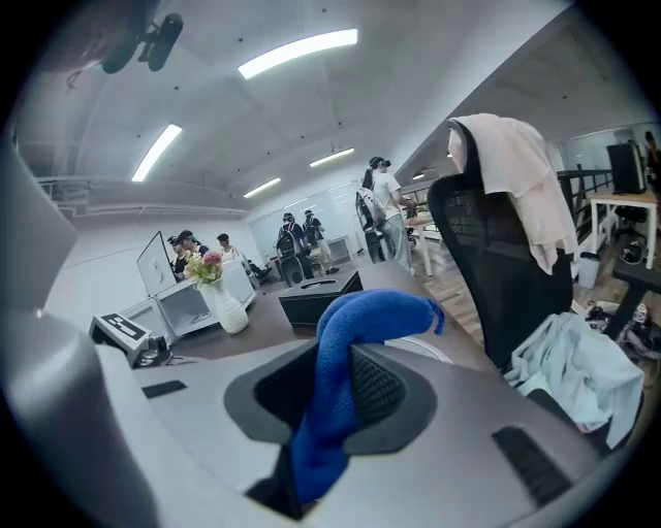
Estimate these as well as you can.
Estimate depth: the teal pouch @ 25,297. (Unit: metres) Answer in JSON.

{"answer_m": null}

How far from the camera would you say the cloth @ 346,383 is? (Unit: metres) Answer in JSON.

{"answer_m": 0.093}

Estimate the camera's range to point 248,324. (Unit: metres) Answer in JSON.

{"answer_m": 0.539}

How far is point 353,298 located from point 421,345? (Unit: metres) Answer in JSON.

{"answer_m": 0.197}

